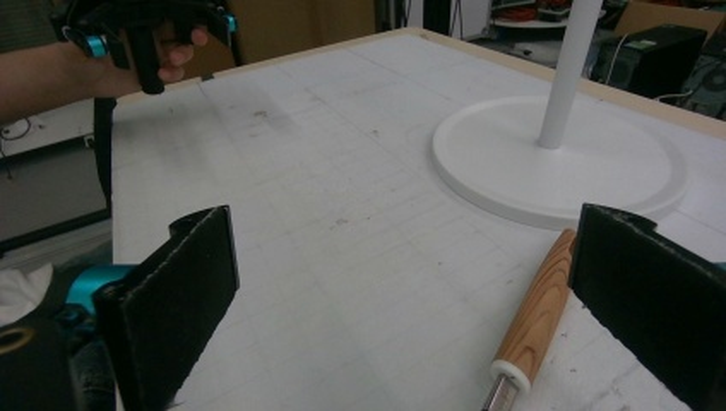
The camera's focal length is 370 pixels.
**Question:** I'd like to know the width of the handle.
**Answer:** 2.0 cm

